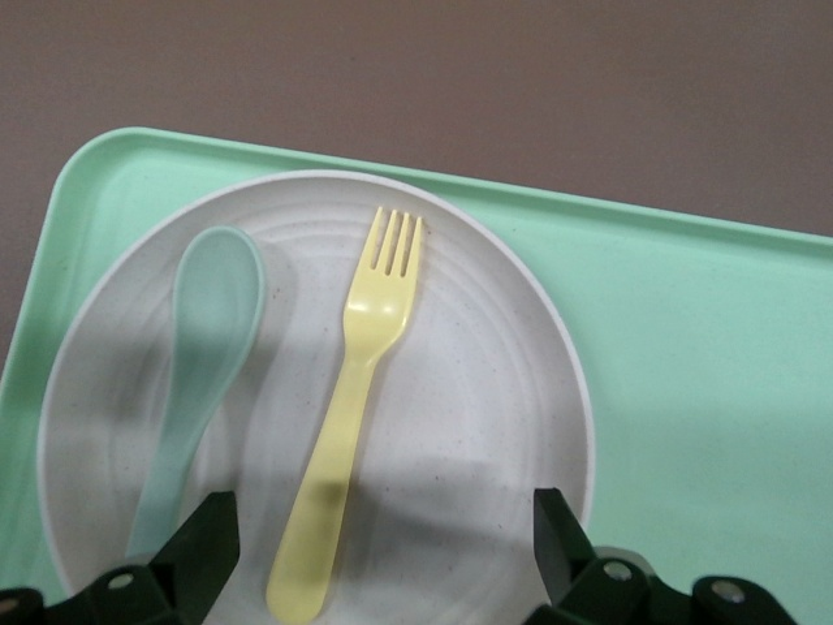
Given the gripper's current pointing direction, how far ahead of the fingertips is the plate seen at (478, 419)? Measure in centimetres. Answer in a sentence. The approach-axis offset between the TCP and the plate seen at (478, 419) is 2.9 centimetres.
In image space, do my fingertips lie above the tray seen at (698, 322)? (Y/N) N.
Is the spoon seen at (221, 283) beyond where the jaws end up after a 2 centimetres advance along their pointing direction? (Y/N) Y.
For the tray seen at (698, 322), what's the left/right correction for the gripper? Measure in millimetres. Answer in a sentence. The side offset from the fingertips to the tray seen at (698, 322) works out to 120 millimetres right.
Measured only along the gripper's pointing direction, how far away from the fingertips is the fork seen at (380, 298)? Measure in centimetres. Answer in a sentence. The forward distance from the fingertips along the gripper's axis to the fork seen at (380, 298) is 3.7 centimetres.
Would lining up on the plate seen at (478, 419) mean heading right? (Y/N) Y.
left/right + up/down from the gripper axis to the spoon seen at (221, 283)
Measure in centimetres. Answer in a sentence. The in-plane displacement from the gripper axis to the spoon seen at (221, 283) amounts to 6.4 centimetres left and 6.8 centimetres up.
